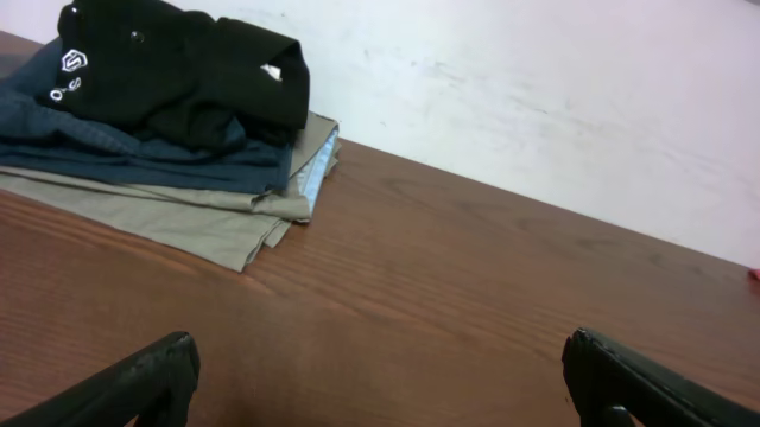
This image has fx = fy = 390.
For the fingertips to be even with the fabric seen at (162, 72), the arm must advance 0.30 meters.
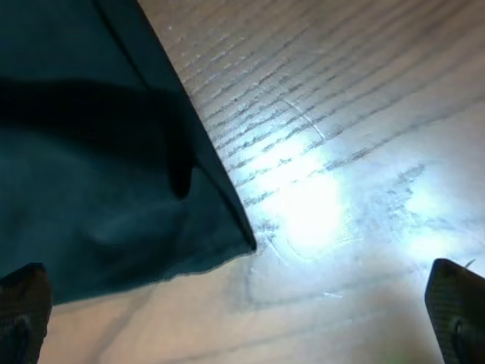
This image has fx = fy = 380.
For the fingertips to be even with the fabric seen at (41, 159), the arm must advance 0.10 meters.
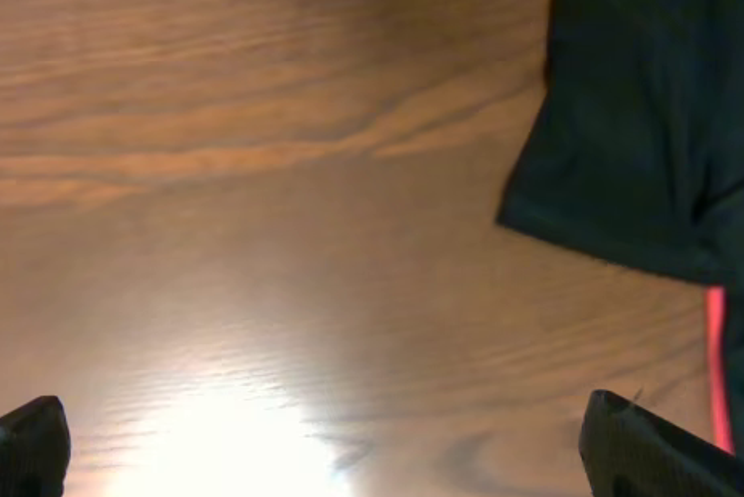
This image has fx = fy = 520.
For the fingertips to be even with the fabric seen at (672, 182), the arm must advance 0.23 meters.
